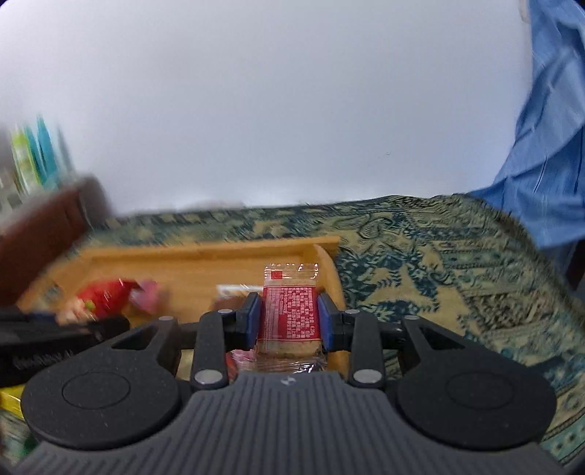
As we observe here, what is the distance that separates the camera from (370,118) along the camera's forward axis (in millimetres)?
440

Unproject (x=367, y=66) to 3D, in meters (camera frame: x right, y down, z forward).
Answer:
(0.134, -0.286, 0.394)

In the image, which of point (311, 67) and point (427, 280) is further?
point (311, 67)

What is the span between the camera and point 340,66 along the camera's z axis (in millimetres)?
401

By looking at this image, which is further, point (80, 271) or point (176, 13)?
point (176, 13)

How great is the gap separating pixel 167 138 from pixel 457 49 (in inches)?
23.47

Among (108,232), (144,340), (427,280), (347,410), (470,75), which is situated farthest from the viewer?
(108,232)

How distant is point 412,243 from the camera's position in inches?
12.29

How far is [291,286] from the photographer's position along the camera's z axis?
157 millimetres

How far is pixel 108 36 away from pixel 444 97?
0.706 metres

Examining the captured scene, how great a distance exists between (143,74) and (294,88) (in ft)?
1.033

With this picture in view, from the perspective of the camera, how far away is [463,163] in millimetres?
451

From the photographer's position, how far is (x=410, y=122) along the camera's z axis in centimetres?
43.2

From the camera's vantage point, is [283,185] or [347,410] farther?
[283,185]

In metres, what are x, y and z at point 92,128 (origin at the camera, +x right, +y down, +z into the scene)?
(-0.478, -0.252, 0.498)

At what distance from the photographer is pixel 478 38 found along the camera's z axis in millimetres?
317

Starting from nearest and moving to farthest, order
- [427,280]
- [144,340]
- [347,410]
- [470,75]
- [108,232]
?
[347,410] → [144,340] → [427,280] → [470,75] → [108,232]

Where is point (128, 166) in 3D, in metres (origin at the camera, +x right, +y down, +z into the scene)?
(-0.371, -0.154, 0.540)

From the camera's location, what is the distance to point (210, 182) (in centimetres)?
53.9

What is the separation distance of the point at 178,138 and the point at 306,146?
0.257m

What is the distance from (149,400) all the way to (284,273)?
12.7cm

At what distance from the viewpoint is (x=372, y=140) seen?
0.460 m

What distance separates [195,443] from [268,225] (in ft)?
1.211
